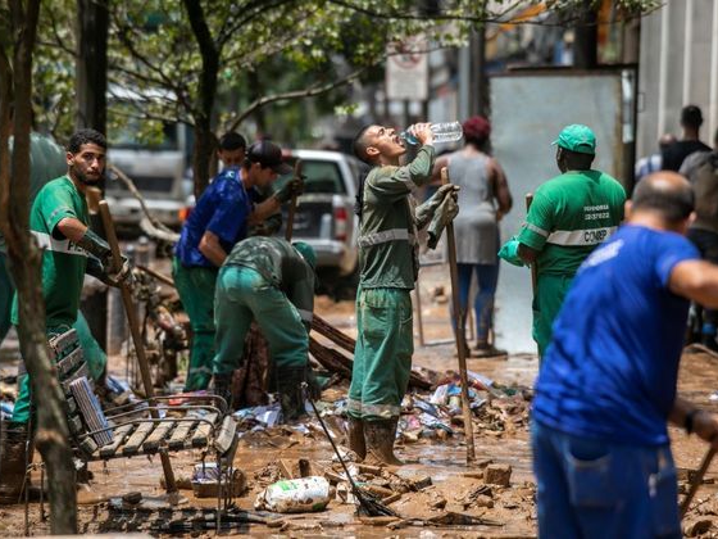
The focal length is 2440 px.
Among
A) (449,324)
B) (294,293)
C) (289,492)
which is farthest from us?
(449,324)

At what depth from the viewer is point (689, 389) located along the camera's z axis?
17.6 m

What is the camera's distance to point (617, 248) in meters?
7.45

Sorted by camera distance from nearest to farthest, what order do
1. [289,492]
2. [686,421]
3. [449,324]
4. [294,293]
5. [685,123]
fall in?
[686,421], [289,492], [294,293], [685,123], [449,324]

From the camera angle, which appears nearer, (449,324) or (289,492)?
(289,492)

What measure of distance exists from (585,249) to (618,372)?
519 centimetres

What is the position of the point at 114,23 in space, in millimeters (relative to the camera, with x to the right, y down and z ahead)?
(-2090, -2101, 20899)

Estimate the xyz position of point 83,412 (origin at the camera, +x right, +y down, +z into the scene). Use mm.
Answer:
(-1235, 642, 10966)

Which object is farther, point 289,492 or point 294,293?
point 294,293

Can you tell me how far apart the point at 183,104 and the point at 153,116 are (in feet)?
8.93

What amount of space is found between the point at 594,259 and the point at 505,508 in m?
4.08

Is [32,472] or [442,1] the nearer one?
[32,472]

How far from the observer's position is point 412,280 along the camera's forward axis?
13006 mm

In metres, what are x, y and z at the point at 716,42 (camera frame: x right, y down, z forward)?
(4.79, -3.04, 32.73)

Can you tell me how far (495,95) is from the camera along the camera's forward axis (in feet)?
68.3

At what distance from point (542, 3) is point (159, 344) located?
4.04 metres

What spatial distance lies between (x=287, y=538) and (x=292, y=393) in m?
4.26

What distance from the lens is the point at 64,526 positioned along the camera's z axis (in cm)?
856

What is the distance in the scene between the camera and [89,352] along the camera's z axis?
1318 centimetres

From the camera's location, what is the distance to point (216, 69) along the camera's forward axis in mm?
18038

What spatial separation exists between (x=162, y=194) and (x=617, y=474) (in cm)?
3446

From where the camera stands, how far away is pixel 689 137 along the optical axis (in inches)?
851

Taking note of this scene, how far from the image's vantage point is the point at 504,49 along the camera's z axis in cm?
6562
